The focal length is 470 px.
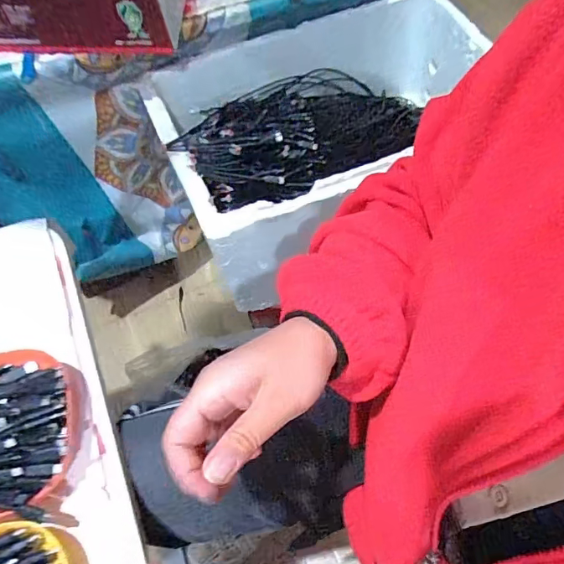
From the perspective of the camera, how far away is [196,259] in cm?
107.0

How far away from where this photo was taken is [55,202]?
0.844m

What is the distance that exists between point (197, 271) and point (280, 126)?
1.584 feet

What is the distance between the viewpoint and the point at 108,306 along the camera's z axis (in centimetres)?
109.5

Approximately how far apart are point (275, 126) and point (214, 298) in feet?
1.617

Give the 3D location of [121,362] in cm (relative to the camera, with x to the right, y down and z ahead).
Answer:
(-32.4, 17.2, 100.5)

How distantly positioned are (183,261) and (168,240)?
0.212 feet

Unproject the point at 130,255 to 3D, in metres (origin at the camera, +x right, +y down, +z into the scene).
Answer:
(-0.288, -0.045, 0.973)

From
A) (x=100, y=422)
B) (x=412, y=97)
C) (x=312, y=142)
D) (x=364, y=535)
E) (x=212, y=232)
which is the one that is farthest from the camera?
(x=412, y=97)

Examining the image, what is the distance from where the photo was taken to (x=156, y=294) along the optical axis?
109.6 centimetres

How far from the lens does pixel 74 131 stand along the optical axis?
77.4cm

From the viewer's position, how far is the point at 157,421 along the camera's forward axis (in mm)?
436

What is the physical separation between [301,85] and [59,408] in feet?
2.004

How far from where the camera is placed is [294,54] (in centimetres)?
81.4

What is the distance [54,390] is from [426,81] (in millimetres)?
837

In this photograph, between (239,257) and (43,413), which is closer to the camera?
(43,413)

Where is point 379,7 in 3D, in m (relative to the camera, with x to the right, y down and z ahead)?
(0.165, -0.443, 0.802)

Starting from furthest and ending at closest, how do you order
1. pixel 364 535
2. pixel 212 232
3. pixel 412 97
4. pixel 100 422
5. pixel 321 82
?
pixel 412 97, pixel 321 82, pixel 212 232, pixel 100 422, pixel 364 535

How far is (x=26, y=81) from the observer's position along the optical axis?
0.673m

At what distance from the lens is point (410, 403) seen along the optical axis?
302 millimetres

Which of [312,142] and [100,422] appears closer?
[100,422]

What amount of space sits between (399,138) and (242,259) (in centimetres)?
33.4

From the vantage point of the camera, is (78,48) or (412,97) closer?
(78,48)
